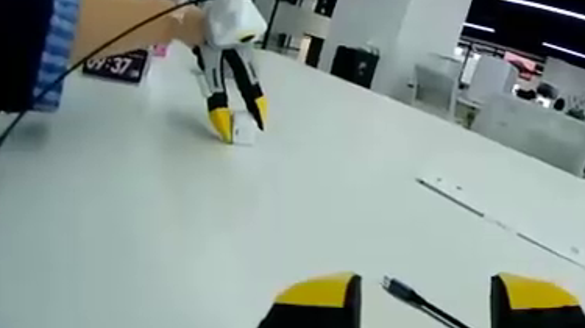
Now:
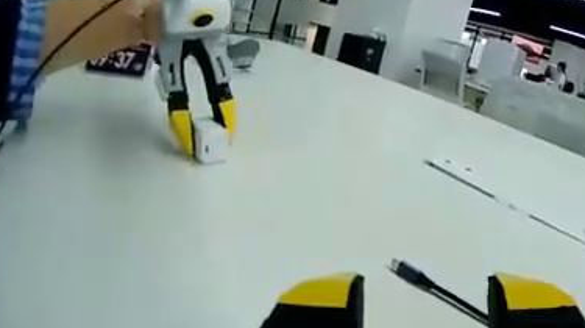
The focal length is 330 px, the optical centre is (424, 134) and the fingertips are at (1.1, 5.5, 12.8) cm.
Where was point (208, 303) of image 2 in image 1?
[203, 310]
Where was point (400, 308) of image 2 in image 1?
[391, 322]
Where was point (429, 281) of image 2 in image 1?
[420, 298]
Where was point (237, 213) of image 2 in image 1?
[231, 223]
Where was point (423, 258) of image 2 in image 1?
[413, 276]
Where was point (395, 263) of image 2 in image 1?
[386, 280]
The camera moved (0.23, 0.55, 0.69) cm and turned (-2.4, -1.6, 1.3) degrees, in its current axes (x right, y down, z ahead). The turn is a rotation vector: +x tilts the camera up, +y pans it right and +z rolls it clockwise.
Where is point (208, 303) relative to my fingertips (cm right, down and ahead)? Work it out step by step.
Match in image 1: (203, 310)
Lens distortion: too large to triangulate
Estimated depth: about 14.6 cm
Right of the camera: about -12.9 cm
Down from the camera: about 10.1 cm
Offset = (right, down, depth) - fingertips = (-12.9, 10.1, 14.6) - (1.1, 5.5, 12.8) = (-14.0, 4.6, 1.8) cm
Between the fingers? no
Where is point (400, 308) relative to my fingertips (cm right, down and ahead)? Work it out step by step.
Match in image 1: (391, 322)
Lens distortion: too large to triangulate
Estimated depth: about 20.2 cm
Right of the camera: about -1.6 cm
Down from the camera: about 11.9 cm
Offset = (right, down, depth) - fingertips = (-1.6, 11.9, 20.2) - (1.1, 5.5, 12.8) = (-2.7, 6.4, 7.4) cm
Between the fingers? no
